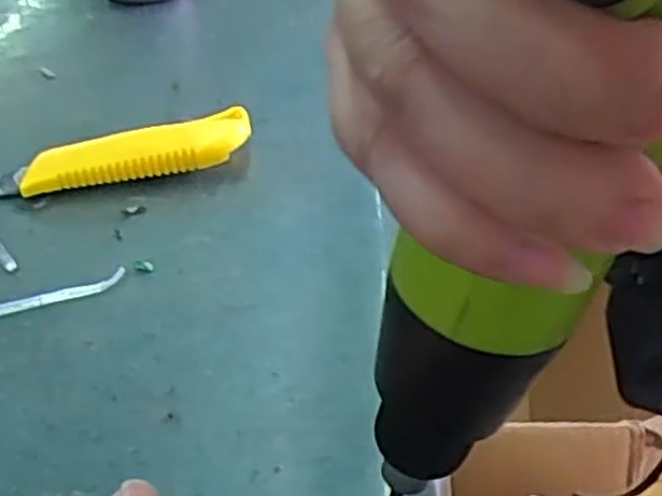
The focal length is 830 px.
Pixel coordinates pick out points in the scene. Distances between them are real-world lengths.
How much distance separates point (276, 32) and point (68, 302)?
30.8 centimetres

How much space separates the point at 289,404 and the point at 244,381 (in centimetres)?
2.3

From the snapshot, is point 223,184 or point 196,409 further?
point 223,184

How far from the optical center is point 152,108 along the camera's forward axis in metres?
0.565

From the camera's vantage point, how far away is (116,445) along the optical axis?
1.086 feet

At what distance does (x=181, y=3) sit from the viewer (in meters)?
0.688

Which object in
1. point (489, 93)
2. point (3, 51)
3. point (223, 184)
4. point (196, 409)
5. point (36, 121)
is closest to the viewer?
point (489, 93)

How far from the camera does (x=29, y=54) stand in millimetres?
614

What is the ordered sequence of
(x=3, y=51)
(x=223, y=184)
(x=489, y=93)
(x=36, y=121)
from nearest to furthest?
(x=489, y=93) → (x=223, y=184) → (x=36, y=121) → (x=3, y=51)

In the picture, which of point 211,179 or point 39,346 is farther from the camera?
point 211,179

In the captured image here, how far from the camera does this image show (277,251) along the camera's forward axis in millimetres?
422

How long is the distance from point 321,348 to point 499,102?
264 millimetres

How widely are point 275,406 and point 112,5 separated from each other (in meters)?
0.463

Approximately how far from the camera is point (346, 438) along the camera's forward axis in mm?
331

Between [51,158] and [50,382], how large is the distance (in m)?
0.159

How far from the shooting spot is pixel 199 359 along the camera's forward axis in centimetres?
36.8

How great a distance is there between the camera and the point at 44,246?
43.3 centimetres

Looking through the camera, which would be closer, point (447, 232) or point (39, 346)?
point (447, 232)

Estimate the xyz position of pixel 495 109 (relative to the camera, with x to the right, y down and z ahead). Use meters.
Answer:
(0.023, -0.019, 0.114)

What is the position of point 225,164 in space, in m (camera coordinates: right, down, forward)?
(-0.062, -0.049, 0.483)

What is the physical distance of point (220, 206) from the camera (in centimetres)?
45.9

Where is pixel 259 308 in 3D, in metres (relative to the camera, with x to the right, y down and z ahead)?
(-0.034, 0.029, 0.392)

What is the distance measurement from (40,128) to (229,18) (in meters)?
0.192
